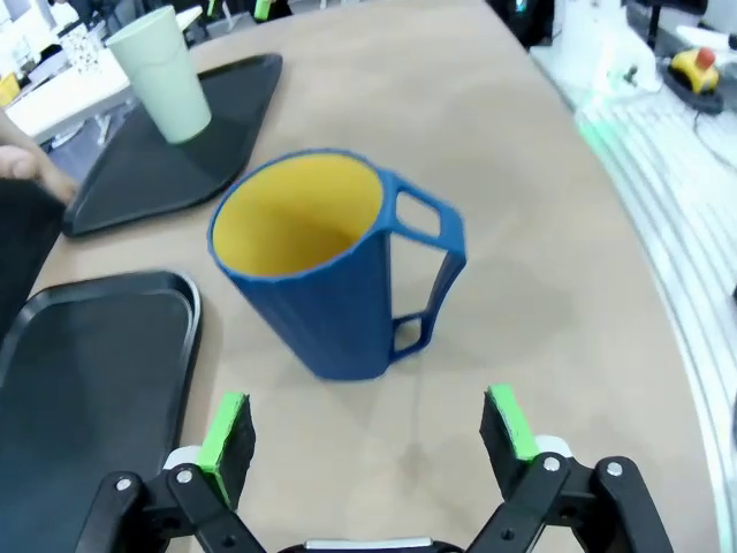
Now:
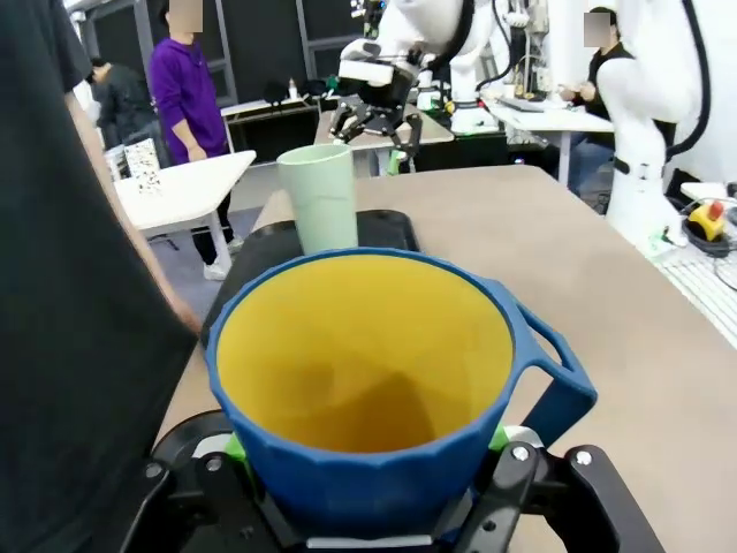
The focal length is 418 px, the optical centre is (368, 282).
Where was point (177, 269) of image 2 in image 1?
hidden
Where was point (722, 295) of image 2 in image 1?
[696, 157]
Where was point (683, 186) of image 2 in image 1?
[678, 28]
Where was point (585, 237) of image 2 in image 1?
[482, 68]
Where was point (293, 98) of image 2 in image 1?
out of view
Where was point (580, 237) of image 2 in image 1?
[476, 68]
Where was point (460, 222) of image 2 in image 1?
[340, 59]
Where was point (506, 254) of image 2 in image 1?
[367, 91]
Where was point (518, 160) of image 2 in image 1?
out of view
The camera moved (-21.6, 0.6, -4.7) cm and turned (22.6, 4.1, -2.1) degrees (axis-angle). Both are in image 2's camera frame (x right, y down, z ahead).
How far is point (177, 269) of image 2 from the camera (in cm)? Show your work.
Same point in image 1: hidden, so can't triangulate
Depth ≈ 249.2 cm
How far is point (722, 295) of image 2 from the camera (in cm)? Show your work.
Same point in image 1: (696, 157)
Lens distortion: too large to triangulate
Depth ≈ 61.4 cm
